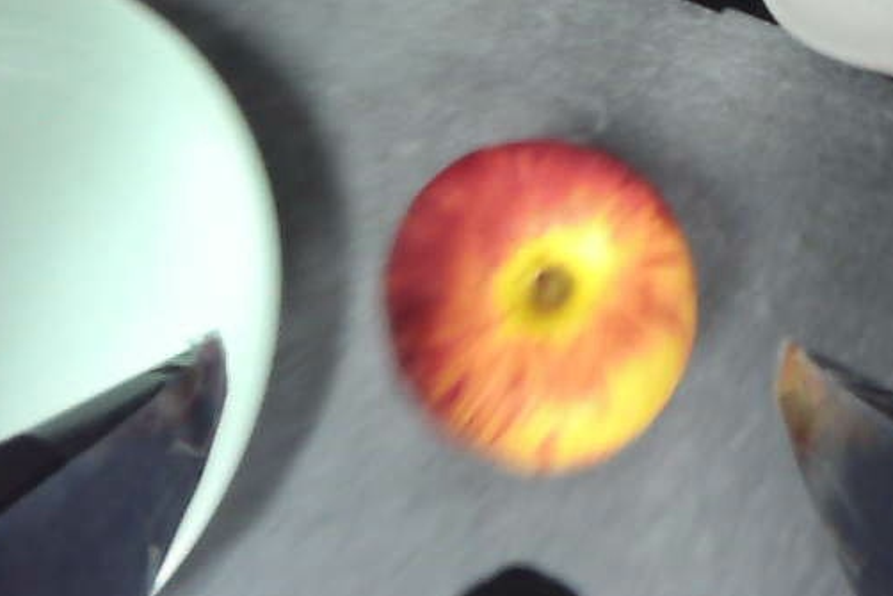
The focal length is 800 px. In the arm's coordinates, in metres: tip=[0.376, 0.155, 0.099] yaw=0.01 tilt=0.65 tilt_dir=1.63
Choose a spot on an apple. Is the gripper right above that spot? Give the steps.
Apple: pixel (541, 306)
Spot straight below the gripper: (509, 372)
Offset right in the image ~ 0.007 m
Offset up in the image ~ 0.013 m
Image right, in the arm's axes = (cos(yaw), sin(yaw)) = (cos(0.01), sin(0.01)) = (1.000, 0.010)
Image up, in the arm's axes = (-sin(yaw), cos(yaw)) = (-0.010, 1.000)
Move = offset right * image right + offset up * image up = 0.007 * (1.000, 0.010) + 0.013 * (-0.010, 1.000) = (0.007, 0.013) m
New position = tip + move = (0.376, 0.155) + (0.007, 0.013) = (0.383, 0.168) m
Length of the move = sqrt(0.007**2 + 0.013**2) = 0.015 m
Lined up (within 0.02 m)? 0.015 < 0.02, so yes
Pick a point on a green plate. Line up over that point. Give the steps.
Green plate: pixel (68, 244)
Spot straight below the gripper: (509, 372)
Offset right in the image ~ -0.130 m
Offset up in the image ~ 0.040 m
Image right, in the arm's axes = (cos(yaw), sin(yaw)) = (cos(0.01), sin(0.01)) = (1.000, 0.010)
Image up, in the arm's axes = (-sin(yaw), cos(yaw)) = (-0.010, 1.000)
Move = offset right * image right + offset up * image up = -0.130 * (1.000, 0.010) + 0.040 * (-0.010, 1.000) = (-0.130, 0.039) m
New position = tip + move = (0.376, 0.155) + (-0.130, 0.039) = (0.246, 0.194) m
Length of the move = sqrt((-0.130)**2 + 0.039**2) = 0.136 m
Lined up already (within 0.02 m)? 0.136 >= 0.02, so no
